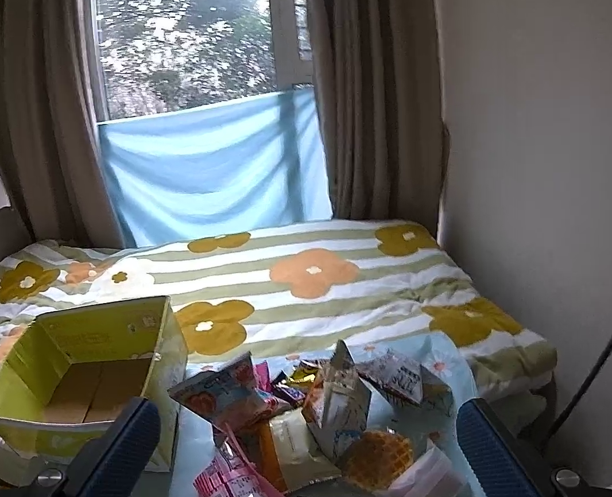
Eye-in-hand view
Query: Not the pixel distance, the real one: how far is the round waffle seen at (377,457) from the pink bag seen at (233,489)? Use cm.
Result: around 17.8 centimetres
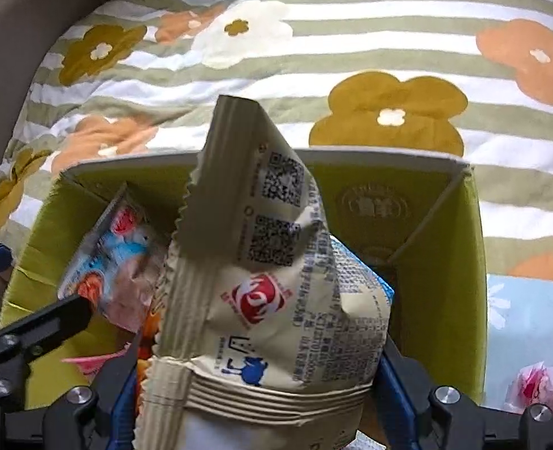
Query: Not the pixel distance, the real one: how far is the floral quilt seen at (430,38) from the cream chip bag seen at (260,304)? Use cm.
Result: around 77.0 centimetres
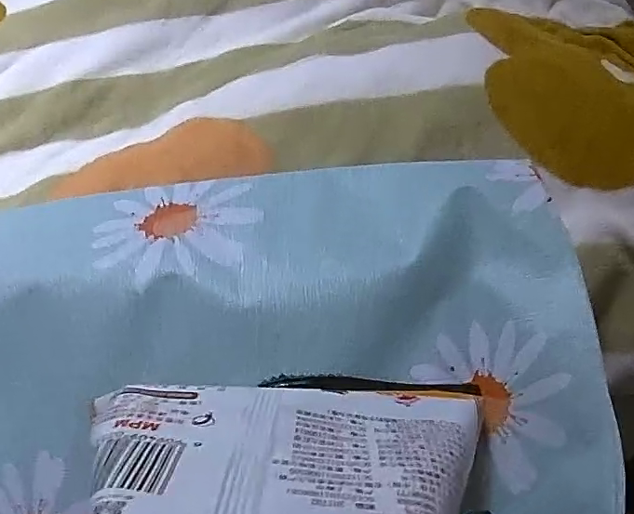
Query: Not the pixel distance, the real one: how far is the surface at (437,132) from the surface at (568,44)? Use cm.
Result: around 18.4 centimetres
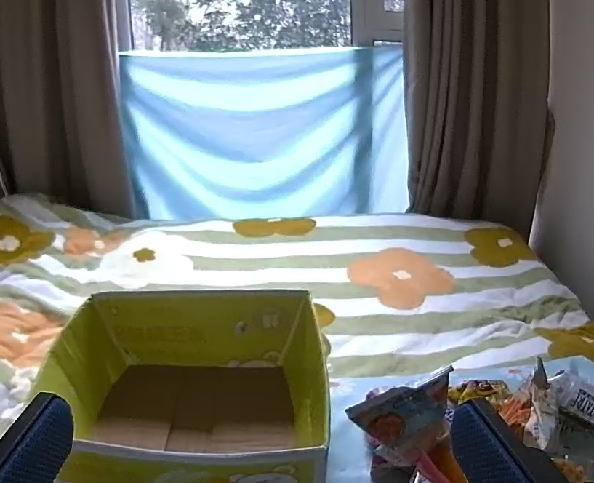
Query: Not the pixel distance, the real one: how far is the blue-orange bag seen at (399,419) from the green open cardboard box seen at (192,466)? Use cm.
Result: around 19.6 centimetres
